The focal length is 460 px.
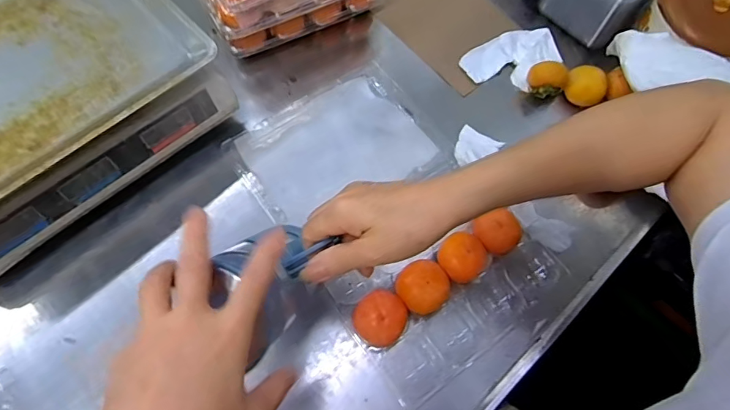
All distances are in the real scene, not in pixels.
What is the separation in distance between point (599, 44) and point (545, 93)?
0.117 metres

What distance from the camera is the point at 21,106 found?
448 mm

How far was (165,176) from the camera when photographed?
0.538 metres

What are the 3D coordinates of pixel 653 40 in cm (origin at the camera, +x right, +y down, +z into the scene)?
(33.2, -19.0, 53.1)

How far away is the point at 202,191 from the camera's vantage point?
0.532 metres

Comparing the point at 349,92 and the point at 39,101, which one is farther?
the point at 349,92

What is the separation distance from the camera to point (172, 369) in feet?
0.757

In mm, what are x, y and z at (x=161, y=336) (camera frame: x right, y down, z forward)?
(-107, 70, 244)

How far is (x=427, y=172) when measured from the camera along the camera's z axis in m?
0.531

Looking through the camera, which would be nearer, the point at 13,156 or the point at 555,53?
the point at 13,156

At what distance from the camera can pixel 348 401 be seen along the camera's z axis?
452mm

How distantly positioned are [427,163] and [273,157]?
18.1 centimetres

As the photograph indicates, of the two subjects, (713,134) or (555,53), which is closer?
(713,134)

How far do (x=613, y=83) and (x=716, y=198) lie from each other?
0.323 m

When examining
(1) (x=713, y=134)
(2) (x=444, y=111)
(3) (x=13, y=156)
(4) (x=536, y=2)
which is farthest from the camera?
(4) (x=536, y=2)

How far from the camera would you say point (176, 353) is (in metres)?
0.238

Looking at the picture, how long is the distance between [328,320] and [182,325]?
0.252m

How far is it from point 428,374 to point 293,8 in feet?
1.449

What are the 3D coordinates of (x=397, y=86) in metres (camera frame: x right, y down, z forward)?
(0.040, -0.147, 0.574)

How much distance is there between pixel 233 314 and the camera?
258mm

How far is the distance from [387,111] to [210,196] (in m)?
0.235

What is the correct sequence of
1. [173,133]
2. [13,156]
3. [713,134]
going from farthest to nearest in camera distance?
1. [173,133]
2. [13,156]
3. [713,134]

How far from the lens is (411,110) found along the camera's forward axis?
0.570 meters
